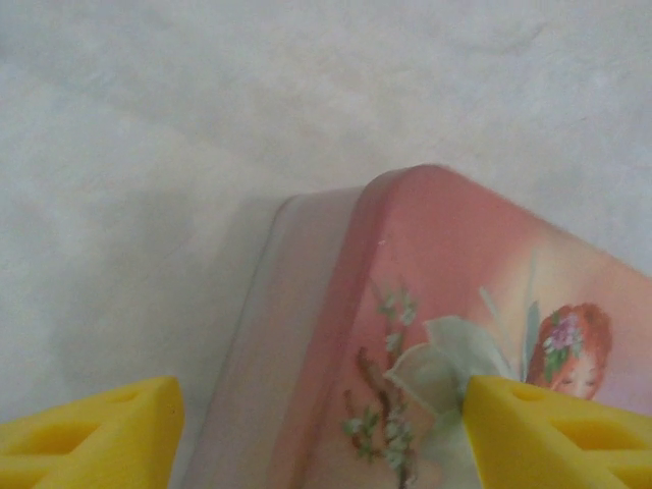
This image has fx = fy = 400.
Check whether the distance from the camera to the spot at pixel (221, 217) exceeds 11 cm.
=> yes
Check whether the distance from the camera to the spot at pixel (463, 228) exceeds 5 cm.
=> yes
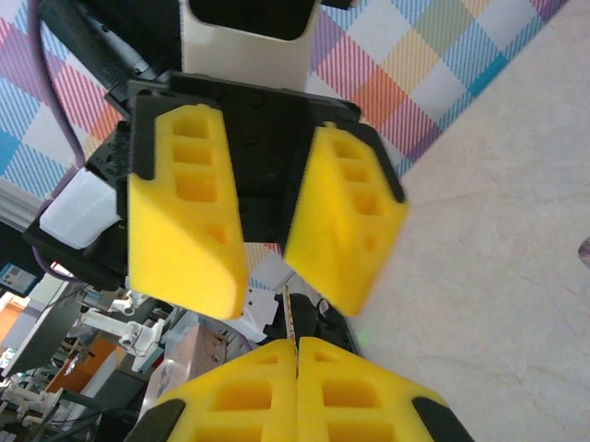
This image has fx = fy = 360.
Check whether the distance from the camera to the spot at pixel (503, 355) exceeds 80 cm.
=> no
Check whether the distance from the camera to the spot at pixel (256, 171) exceeds 9 cm.
=> yes
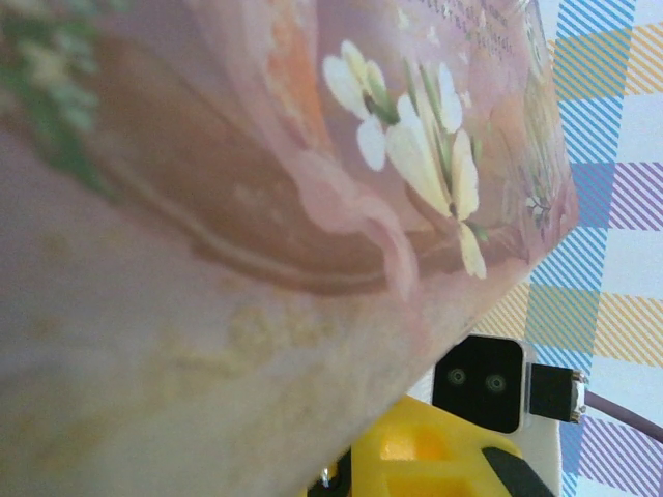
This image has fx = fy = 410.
Check whether the distance from the camera to the spot at pixel (552, 363) exceeds 24 cm.
=> yes
Check whether the distance from the camera to the spot at pixel (644, 357) exceeds 22 cm.
=> yes
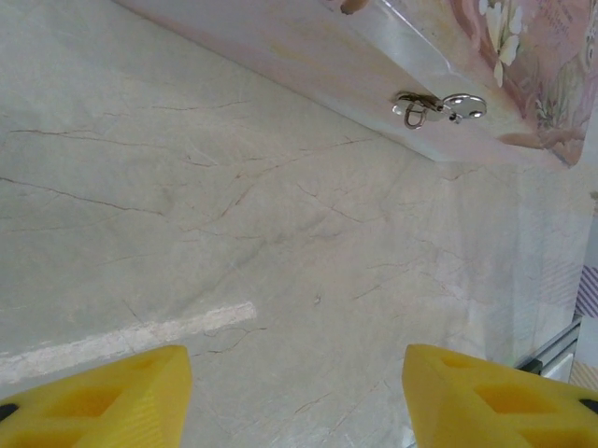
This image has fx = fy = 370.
Check whether the distance from the camera to the spot at pixel (142, 244) exceeds 34 cm.
=> no
Check whether the distance from the camera to the spot at pixel (212, 214) exceeds 20 cm.
=> no
